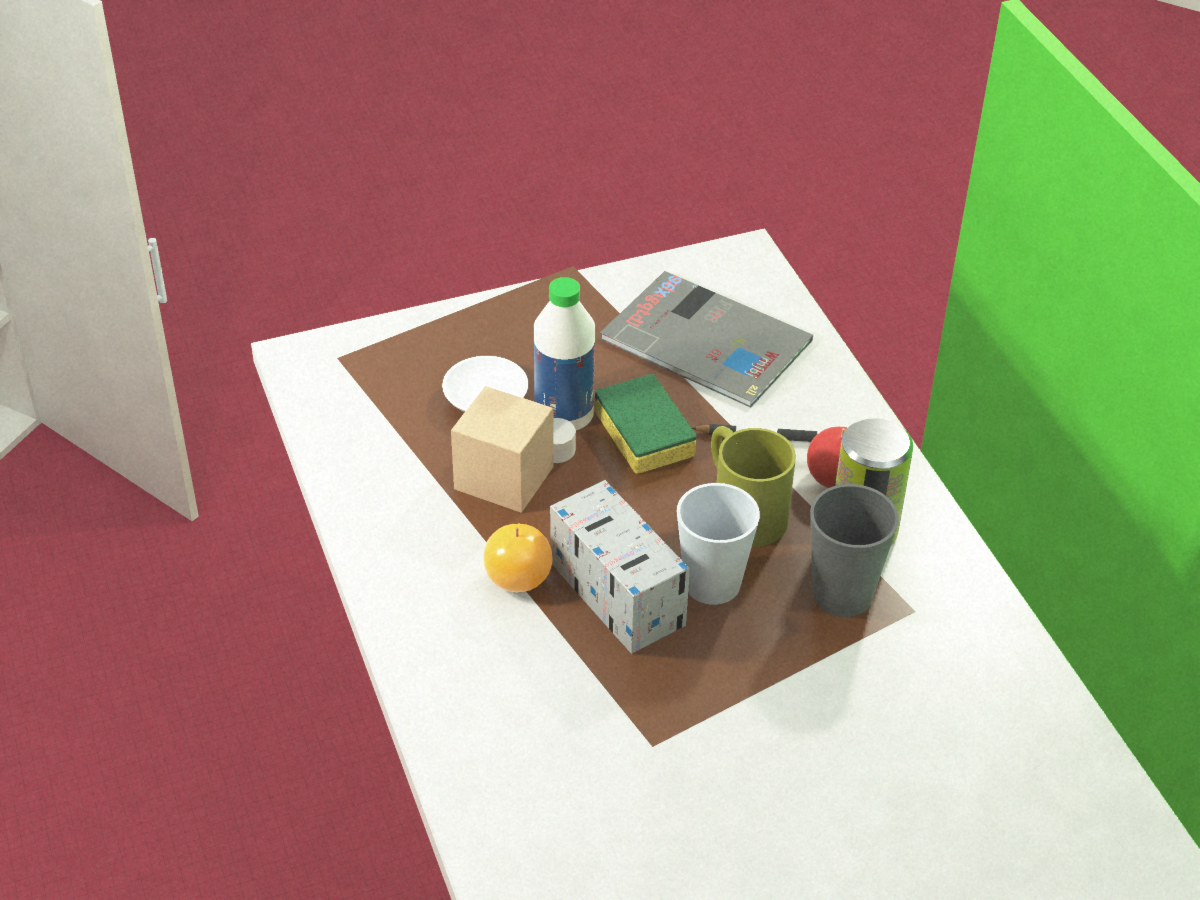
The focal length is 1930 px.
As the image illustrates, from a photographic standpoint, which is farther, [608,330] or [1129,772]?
[608,330]

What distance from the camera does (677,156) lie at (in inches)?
146.35

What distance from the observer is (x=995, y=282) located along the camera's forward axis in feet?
7.532

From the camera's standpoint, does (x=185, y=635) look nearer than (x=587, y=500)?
No

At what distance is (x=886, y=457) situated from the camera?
5.810 feet

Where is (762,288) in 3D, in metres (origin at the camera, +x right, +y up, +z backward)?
(0.179, 0.178, -2.136)

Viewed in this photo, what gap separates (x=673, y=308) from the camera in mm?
2094

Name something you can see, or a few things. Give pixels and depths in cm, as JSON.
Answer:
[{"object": "mug", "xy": [758, 463], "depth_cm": 187.4}, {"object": "bottle", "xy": [565, 355], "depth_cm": 189.4}]

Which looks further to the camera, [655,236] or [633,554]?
[655,236]

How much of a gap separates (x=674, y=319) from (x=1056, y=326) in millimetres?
447

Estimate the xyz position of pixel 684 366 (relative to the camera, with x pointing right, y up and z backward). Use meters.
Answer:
(0.089, 0.087, -2.027)

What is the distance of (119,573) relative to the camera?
9.602 feet

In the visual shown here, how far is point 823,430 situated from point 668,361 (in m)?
0.210

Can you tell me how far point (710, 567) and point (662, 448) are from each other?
0.633 feet

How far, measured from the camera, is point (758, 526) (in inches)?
72.28

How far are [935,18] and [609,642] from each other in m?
2.655

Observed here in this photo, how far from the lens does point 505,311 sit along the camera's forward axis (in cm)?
210.1

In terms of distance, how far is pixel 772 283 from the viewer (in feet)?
7.029
